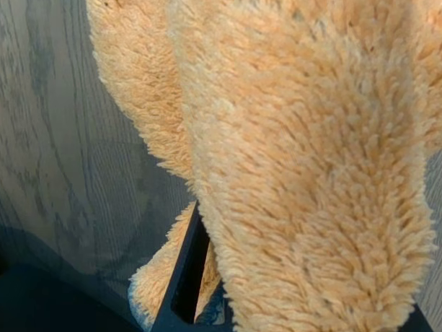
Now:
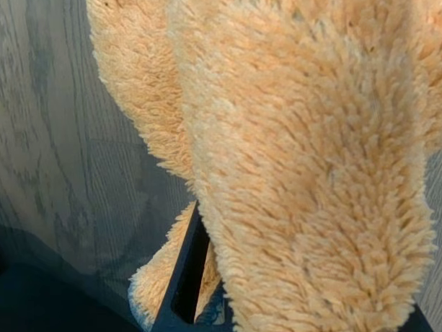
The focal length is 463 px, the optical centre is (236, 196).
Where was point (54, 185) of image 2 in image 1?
[54, 185]
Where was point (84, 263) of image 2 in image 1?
[85, 263]
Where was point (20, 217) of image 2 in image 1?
[20, 217]
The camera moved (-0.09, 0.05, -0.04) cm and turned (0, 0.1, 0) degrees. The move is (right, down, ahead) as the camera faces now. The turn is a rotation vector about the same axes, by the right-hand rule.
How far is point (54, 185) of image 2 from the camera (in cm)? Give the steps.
In image 1: (54, 185)
Lens distortion: small
With the camera's turn undone = (54, 185) rotated by (0, -0.1, 0) degrees = (53, 185)
Parallax in x = 53 - 54 = -1 px, too small to triangulate
Depth by eye ≈ 48.7 cm
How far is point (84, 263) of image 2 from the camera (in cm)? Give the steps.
In image 1: (85, 263)
Lens distortion: small
With the camera's turn undone = (85, 263) rotated by (0, -0.1, 0) degrees = (84, 263)
Parallax in x = 84 - 84 = 0 px, too small to triangulate
Depth by eye ≈ 53.1 cm
